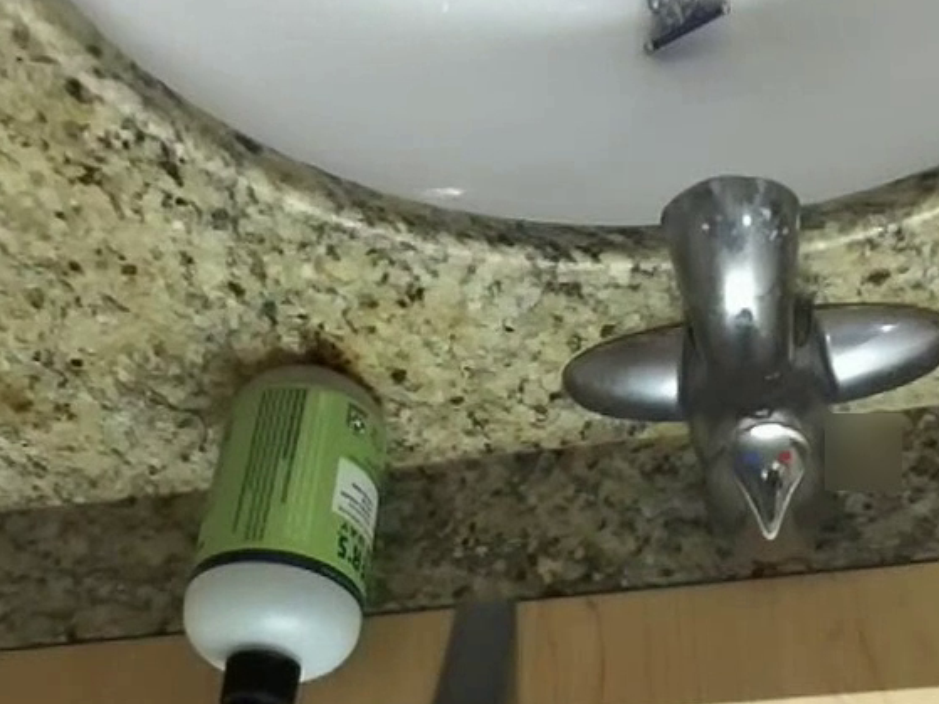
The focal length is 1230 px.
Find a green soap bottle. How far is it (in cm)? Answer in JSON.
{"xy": [293, 483], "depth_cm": 46.9}
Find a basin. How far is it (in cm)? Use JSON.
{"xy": [361, 44], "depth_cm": 43.7}
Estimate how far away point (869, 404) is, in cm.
52.3
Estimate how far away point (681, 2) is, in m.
0.46
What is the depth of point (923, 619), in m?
0.47
